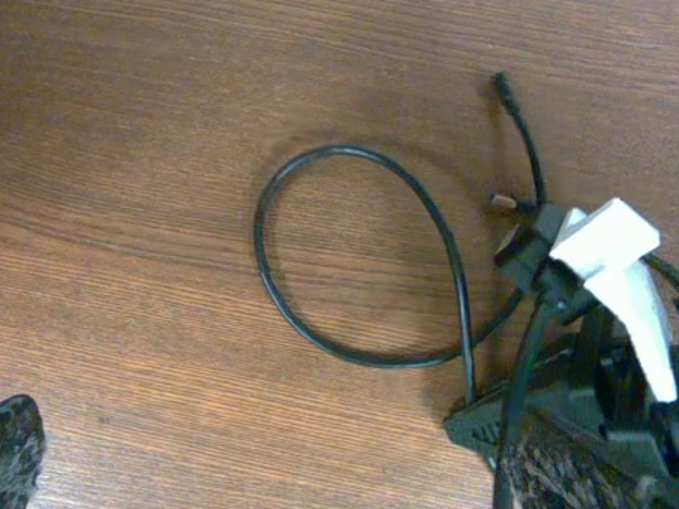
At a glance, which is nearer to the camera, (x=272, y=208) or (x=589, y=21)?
(x=272, y=208)

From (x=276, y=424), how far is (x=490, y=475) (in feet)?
0.400

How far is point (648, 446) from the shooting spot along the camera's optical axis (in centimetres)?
17.9

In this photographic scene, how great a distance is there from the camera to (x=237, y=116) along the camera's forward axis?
1.029ft

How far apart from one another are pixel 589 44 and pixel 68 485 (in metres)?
0.430

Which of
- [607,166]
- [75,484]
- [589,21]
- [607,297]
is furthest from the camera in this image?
[589,21]

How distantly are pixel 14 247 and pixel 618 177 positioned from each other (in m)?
0.382

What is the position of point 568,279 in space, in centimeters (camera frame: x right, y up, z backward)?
(8.6, -0.9, -19.5)

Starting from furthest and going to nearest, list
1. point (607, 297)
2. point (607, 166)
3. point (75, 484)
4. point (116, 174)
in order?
point (607, 166) → point (116, 174) → point (75, 484) → point (607, 297)

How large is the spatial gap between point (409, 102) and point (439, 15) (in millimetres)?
71

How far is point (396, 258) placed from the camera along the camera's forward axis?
301mm

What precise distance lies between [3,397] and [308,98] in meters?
0.262

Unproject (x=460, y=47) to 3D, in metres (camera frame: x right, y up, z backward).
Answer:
(0.081, 0.140, -0.339)

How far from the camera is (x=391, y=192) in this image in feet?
1.020

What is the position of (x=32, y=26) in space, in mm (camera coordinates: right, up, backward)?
(-214, 160, -316)

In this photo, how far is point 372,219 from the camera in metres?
0.306

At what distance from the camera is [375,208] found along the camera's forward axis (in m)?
0.307

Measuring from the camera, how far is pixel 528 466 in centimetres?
9.4

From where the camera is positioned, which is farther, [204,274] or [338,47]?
[338,47]

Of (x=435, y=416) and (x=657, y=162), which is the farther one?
(x=657, y=162)

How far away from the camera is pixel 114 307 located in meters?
0.279

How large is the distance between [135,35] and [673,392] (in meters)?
0.355

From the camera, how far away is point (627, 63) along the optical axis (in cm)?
34.6
